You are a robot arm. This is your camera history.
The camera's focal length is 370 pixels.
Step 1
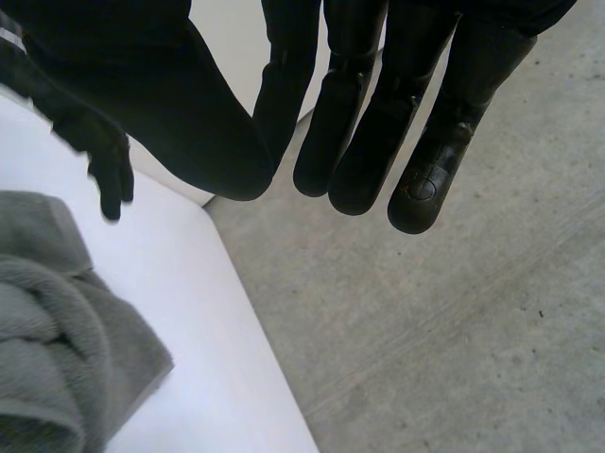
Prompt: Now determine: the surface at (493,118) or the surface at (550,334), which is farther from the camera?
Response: the surface at (493,118)

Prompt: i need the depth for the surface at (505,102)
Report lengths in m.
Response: 0.699 m

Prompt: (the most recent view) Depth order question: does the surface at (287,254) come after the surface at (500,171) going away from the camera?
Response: yep

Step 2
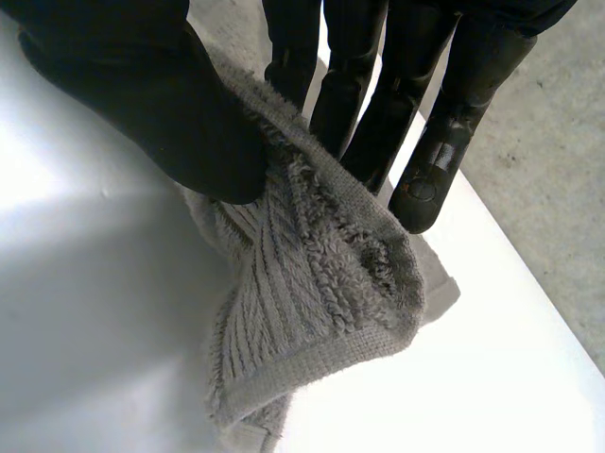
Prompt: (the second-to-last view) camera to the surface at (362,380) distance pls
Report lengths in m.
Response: 0.646 m

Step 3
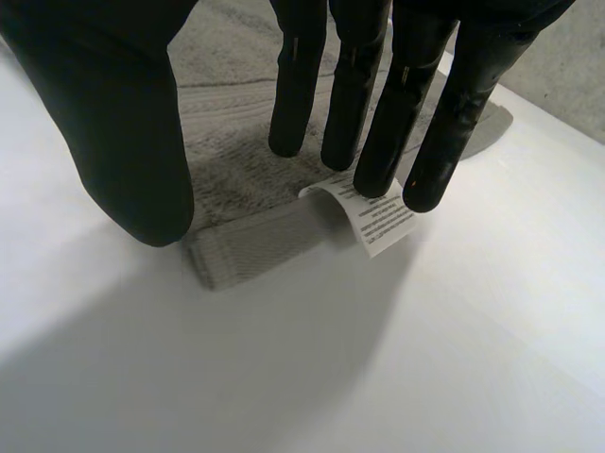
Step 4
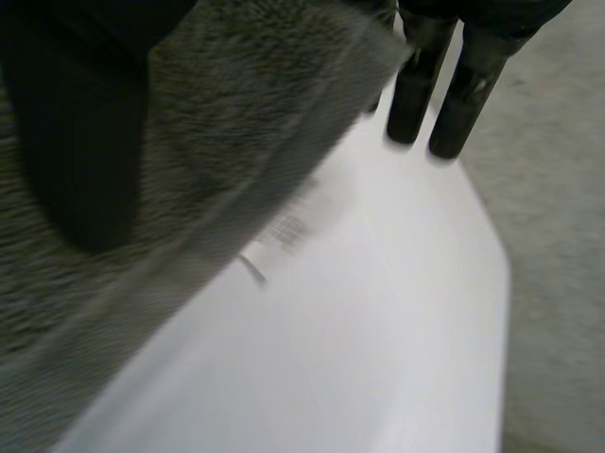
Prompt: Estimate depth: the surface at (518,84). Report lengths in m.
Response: 0.476 m

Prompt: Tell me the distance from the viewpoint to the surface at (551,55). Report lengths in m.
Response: 0.447 m

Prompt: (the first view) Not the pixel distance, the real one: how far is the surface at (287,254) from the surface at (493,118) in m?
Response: 0.489 m

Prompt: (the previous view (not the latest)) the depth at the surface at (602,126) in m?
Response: 0.536 m

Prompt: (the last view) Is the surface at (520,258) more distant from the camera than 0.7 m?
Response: nope

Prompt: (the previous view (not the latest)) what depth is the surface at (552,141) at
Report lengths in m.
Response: 0.497 m

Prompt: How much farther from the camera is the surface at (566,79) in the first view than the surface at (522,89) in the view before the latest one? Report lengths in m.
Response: 0.095 m

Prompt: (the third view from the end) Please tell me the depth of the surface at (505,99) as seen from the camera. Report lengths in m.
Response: 0.601 m

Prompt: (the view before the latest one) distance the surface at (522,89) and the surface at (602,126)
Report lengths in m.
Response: 0.122 m

